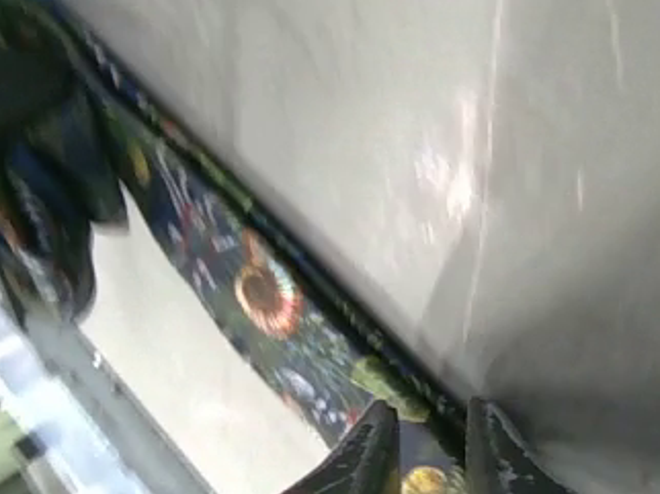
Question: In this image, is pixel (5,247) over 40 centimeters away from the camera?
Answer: no

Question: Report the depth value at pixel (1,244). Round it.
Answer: 21 centimeters

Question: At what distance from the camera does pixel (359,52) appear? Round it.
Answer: 12 centimeters

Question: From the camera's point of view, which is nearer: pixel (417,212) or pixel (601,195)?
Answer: pixel (601,195)

